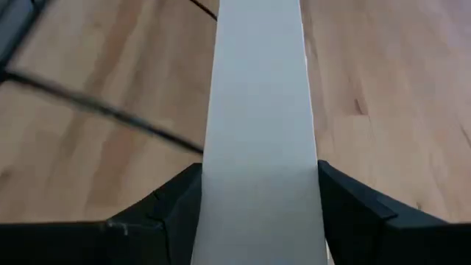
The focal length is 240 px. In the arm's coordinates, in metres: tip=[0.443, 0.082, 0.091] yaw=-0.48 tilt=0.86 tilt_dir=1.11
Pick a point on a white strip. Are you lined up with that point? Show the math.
White strip: at (260, 228)
Where the gripper would land if lowered vertically: (259, 174)
Offset right in the image ~ 0.000 m
Offset up in the image ~ -0.025 m
Image right, in the arm's axes = (cos(yaw), sin(yaw)) = (cos(-0.48), sin(-0.48)) = (0.887, -0.462)
Image up, in the arm's axes = (-sin(yaw), cos(yaw)) = (0.462, 0.887)
Move = offset right * image right + offset up * image up = 0.000 * (0.887, -0.462) + (-0.025) * (0.462, 0.887) = (-0.012, -0.022) m
New position = tip + move = (0.443, 0.082) + (-0.012, -0.022) = (0.431, 0.060) m
Length of the move = sqrt((-0.012)**2 + (-0.022)**2) = 0.025 m
Lined up (within 0.02 m)? 0.025 >= 0.02, so no
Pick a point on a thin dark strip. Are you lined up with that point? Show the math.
Thin dark strip: at (84, 101)
Where the gripper would land if lowered vertically: (259, 174)
Offset right in the image ~ -0.173 m
Offset up in the image ~ 0.112 m
Image right, in the arm's axes = (cos(yaw), sin(yaw)) = (cos(-0.48), sin(-0.48)) = (0.887, -0.462)
Image up, in the arm's axes = (-sin(yaw), cos(yaw)) = (0.462, 0.887)
Move = offset right * image right + offset up * image up = -0.173 * (0.887, -0.462) + 0.112 * (0.462, 0.887) = (-0.102, 0.179) m
New position = tip + move = (0.443, 0.082) + (-0.102, 0.179) = (0.341, 0.261) m
Length of the move = sqrt((-0.102)**2 + 0.179**2) = 0.206 m
Lined up (within 0.02 m)? 0.206 >= 0.02, so no
